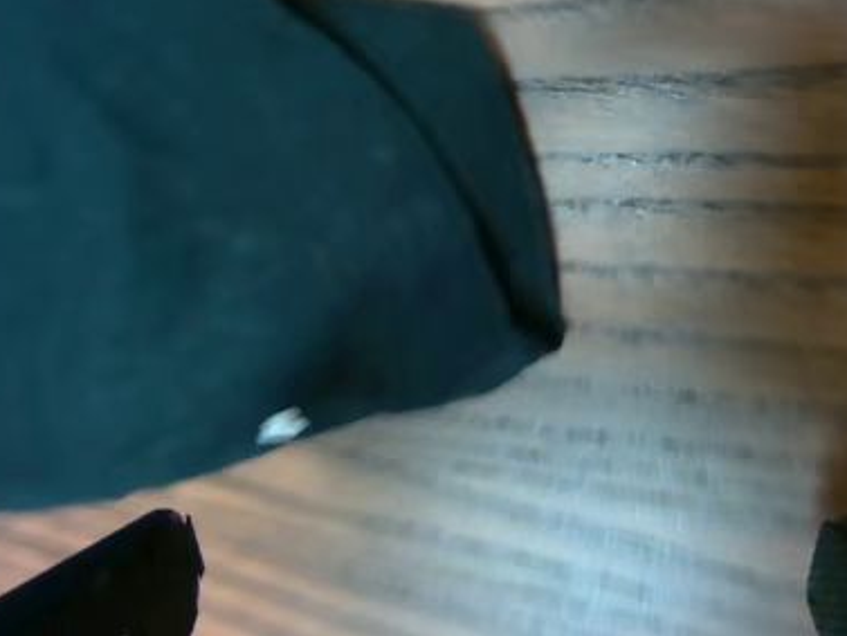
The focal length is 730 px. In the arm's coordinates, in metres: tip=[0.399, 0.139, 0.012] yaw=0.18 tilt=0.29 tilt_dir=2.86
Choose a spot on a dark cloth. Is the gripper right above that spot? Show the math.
Dark cloth: pixel (167, 201)
Where the gripper would land: (537, 471)
Offset right in the picture ≈ -0.061 m
Offset up in the picture ≈ 0.040 m
Picture right, in the arm's axes = (cos(yaw), sin(yaw)) = (cos(0.18), sin(0.18)) = (0.984, 0.179)
Picture up, in the arm's axes = (-sin(yaw), cos(yaw)) = (-0.179, 0.984)
Move = offset right · picture right + offset up · picture up = -0.061 · (0.984, 0.179) + 0.040 · (-0.179, 0.984) = (-0.067, 0.028) m
Target = tip + move = (0.399, 0.139) + (-0.067, 0.028) = (0.332, 0.167) m
Length of the move = √((-0.067)² + 0.028²) = 0.073 m
Lined up (within 0.02 m)? 0.073 ≥ 0.02, so no
